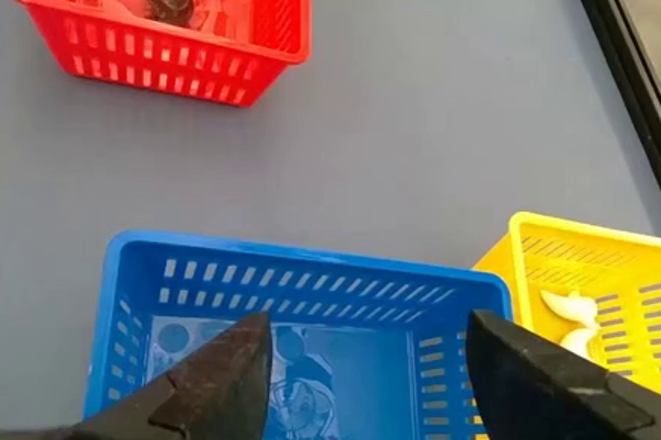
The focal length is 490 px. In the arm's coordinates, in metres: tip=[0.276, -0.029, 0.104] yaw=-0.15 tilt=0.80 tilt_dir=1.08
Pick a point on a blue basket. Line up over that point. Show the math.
Blue basket: at (369, 313)
Spot straight below the gripper: (260, 395)
Gap right in the image: about 0.043 m
Gap up in the image: about 0.035 m
Image right, in the arm's axes = (cos(yaw), sin(yaw)) = (cos(-0.15), sin(-0.15)) = (0.989, -0.149)
Image up, in the arm's axes = (-sin(yaw), cos(yaw)) = (0.149, 0.989)
Move = gap right * image right + gap up * image up = 0.043 * (0.989, -0.149) + 0.035 * (0.149, 0.989) = (0.048, 0.028) m
Goal = tip + move = (0.276, -0.029) + (0.048, 0.028) = (0.324, -0.001) m
Length of the move = sqrt(0.048^2 + 0.028^2) = 0.056 m
Lined up before moving (within 0.02 m)? 0.056 >= 0.02, so no
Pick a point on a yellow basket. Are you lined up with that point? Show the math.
Yellow basket: at (557, 254)
Spot straight below the gripper: (260, 395)
Gap right in the image: about 0.142 m
Gap up in the image: about 0.070 m
Image right, in the arm's axes = (cos(yaw), sin(yaw)) = (cos(-0.15), sin(-0.15)) = (0.989, -0.149)
Image up, in the arm's axes = (-sin(yaw), cos(yaw)) = (0.149, 0.989)
Move = gap right * image right + gap up * image up = 0.142 * (0.989, -0.149) + 0.070 * (0.149, 0.989) = (0.151, 0.048) m
Goal = tip + move = (0.276, -0.029) + (0.151, 0.048) = (0.427, 0.019) m
Length of the move = sqrt(0.151^2 + 0.048^2) = 0.158 m
Lined up (within 0.02 m)? 0.158 >= 0.02, so no
